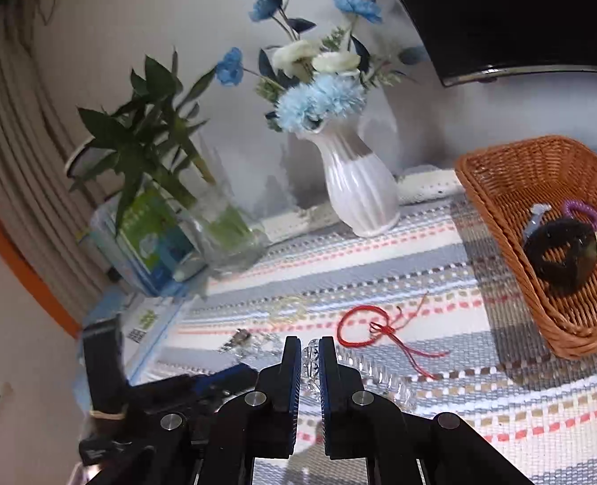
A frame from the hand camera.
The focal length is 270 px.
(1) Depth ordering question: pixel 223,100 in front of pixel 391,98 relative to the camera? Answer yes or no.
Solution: No.
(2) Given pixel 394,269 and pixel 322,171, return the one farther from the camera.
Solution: Pixel 322,171.
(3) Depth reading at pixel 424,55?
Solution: About 11.3 in.
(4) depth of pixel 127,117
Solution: About 13.1 in.
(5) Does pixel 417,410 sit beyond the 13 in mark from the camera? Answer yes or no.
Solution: No.
